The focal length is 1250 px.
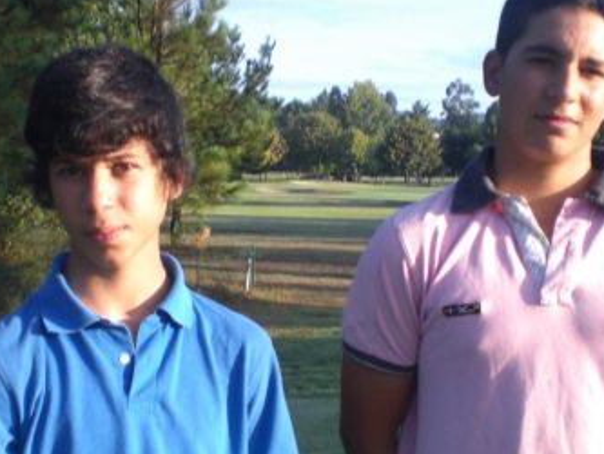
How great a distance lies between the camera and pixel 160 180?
255 centimetres

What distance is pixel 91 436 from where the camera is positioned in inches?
89.9

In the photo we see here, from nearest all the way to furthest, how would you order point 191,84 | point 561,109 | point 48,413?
1. point 48,413
2. point 561,109
3. point 191,84

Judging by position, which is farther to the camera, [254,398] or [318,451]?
[318,451]

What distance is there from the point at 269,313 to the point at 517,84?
24.5m

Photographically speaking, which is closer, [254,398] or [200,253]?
[254,398]

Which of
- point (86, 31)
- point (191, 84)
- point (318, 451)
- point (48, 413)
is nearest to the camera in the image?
point (48, 413)

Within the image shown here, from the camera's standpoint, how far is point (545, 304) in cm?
252

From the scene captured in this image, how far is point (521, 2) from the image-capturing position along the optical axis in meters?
2.77

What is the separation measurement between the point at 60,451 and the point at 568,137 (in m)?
1.26

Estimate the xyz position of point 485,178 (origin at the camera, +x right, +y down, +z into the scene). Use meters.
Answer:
(0.41, -0.11, 2.76)

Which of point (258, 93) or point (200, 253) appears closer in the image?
point (258, 93)

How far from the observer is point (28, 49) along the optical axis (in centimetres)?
1445

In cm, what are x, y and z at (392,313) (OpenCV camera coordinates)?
(19, 18, 265)

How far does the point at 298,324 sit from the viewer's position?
82.0 feet

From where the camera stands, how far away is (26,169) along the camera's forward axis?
2625 millimetres

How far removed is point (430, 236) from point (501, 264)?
16 cm

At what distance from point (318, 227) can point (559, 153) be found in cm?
5430

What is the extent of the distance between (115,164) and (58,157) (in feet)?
0.37

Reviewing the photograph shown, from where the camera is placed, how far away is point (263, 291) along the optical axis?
102 feet

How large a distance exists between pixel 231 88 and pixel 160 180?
2243cm

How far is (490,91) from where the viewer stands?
294 cm

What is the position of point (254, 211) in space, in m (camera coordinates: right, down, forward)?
(-2.75, -0.90, 72.85)
